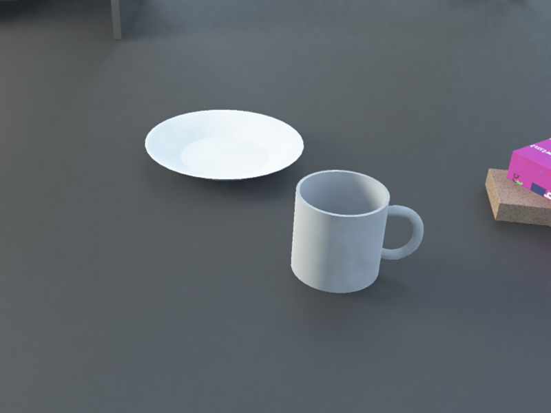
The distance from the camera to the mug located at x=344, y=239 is 60.7 cm.
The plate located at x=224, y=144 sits 88.9 cm from the camera.
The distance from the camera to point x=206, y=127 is 91.6 cm.
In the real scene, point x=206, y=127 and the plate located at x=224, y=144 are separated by 4.5 cm, point to point.
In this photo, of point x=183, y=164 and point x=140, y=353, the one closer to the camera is point x=140, y=353.
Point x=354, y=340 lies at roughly 58.3 cm from the camera.
